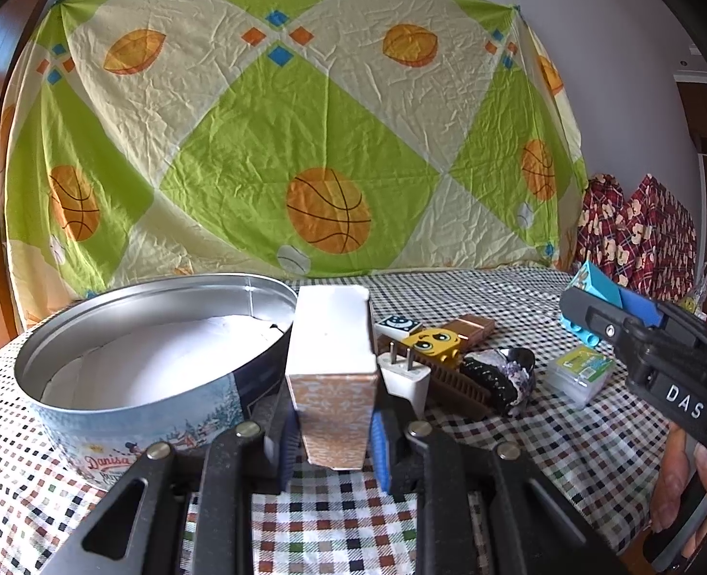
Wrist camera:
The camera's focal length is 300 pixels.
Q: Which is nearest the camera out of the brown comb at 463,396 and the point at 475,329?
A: the brown comb
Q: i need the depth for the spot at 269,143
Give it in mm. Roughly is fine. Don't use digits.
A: four hundred fifty-two millimetres
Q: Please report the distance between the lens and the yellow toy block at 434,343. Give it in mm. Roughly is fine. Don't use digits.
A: two hundred forty-six millimetres
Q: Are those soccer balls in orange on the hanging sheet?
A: No, the orange ones are basketballs.
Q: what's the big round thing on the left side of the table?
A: An open metal tin.
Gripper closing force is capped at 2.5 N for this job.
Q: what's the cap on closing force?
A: The closing force is capped at 2.5 N.
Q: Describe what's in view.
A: A gripper holds a pale block over a checked tablecloth, with an open round tin on the left, a plug and small items behind, a second hand-held gripper at right, and a patterned green and cream sheet in the background.
